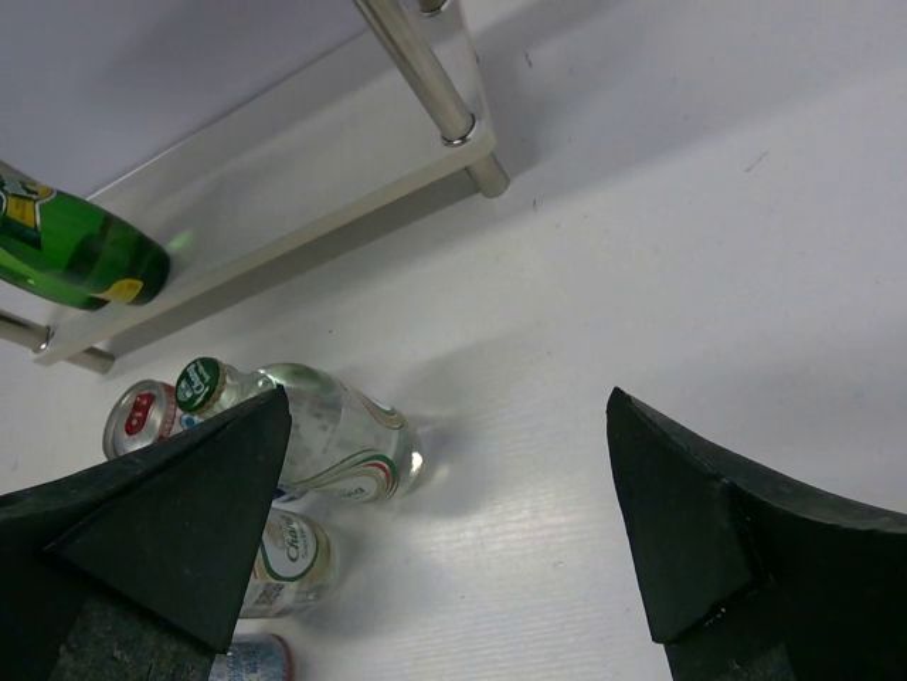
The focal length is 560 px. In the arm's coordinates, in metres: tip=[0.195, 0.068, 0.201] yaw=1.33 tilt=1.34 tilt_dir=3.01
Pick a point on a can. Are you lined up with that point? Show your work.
Can: at (146, 414)
Spot straight below the gripper: (615, 506)
Gap right in the picture: about -0.230 m
Gap up in the picture: about 0.047 m
Picture right, in the arm's axes = (cos(yaw), sin(yaw)) = (cos(1.33), sin(1.33)) = (0.238, 0.971)
Picture up, in the arm's axes = (-sin(yaw), cos(yaw)) = (-0.971, 0.238)
Move = gap right * picture right + gap up * picture up = -0.230 * (0.238, 0.971) + 0.047 * (-0.971, 0.238) = (-0.100, -0.212) m
Target = tip + move = (0.195, 0.068) + (-0.100, -0.212) = (0.095, -0.144) m
Length of the move = sqrt((-0.100)^2 + (-0.212)^2) = 0.234 m
Lined up (within 0.02 m)? 0.234 >= 0.02, so no
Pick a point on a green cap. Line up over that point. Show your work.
Green cap: at (200, 383)
Spot straight below the gripper: (615, 506)
Gap right in the picture: about -0.142 m
Gap up in the picture: about 0.039 m
Picture right, in the arm's axes = (cos(yaw), sin(yaw)) = (cos(1.33), sin(1.33)) = (0.238, 0.971)
Picture up, in the arm's axes = (-sin(yaw), cos(yaw)) = (-0.971, 0.238)
Move = gap right * picture right + gap up * picture up = -0.142 * (0.238, 0.971) + 0.039 * (-0.971, 0.238) = (-0.072, -0.129) m
Target = tip + move = (0.195, 0.068) + (-0.072, -0.129) = (0.123, -0.061) m
Length of the move = sqrt((-0.072)^2 + (-0.129)^2) = 0.148 m
Lined up to begin with (within 0.02 m)? 0.148 >= 0.02, so no
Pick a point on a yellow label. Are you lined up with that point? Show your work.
Yellow label: at (124, 291)
Spot straight below the gripper: (615, 506)
Gap right in the picture: about -0.370 m
Gap up in the picture: about 0.184 m
Picture right, in the arm's axes = (cos(yaw), sin(yaw)) = (cos(1.33), sin(1.33)) = (0.238, 0.971)
Picture up, in the arm's axes = (-sin(yaw), cos(yaw)) = (-0.971, 0.238)
Move = gap right * picture right + gap up * picture up = -0.370 * (0.238, 0.971) + 0.184 * (-0.971, 0.238) = (-0.267, -0.315) m
Target = tip + move = (0.195, 0.068) + (-0.267, -0.315) = (-0.072, -0.247) m
Length of the move = sqrt((-0.267)^2 + (-0.315)^2) = 0.413 m
Lined up (within 0.02 m)? 0.413 >= 0.02, so no
